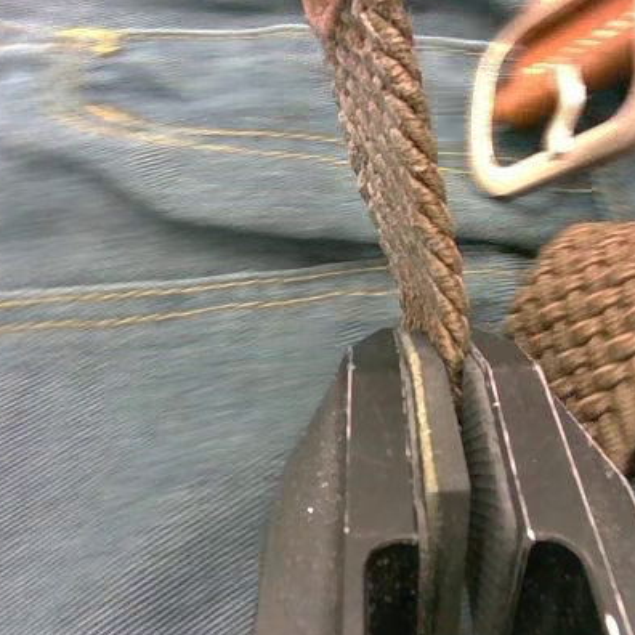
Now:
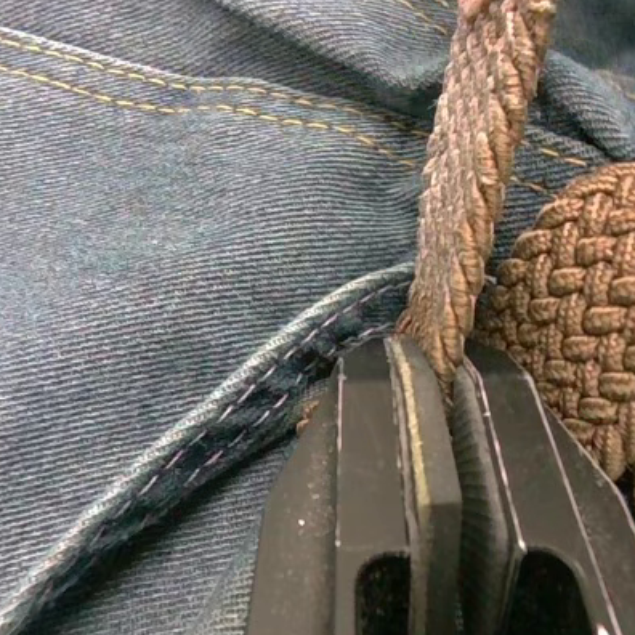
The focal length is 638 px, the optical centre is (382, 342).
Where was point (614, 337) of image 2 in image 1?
moved
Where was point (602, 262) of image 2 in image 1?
moved
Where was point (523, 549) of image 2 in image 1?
moved
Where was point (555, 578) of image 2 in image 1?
on the gripper
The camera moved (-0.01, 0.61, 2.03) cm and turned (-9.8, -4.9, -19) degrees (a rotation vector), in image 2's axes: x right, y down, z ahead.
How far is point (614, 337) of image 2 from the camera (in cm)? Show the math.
In image 1: it moved, so can't triangulate
Depth by eye: about 8.1 cm
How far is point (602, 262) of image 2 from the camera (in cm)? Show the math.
In image 1: it moved, so can't triangulate
Depth by eye: about 8.3 cm
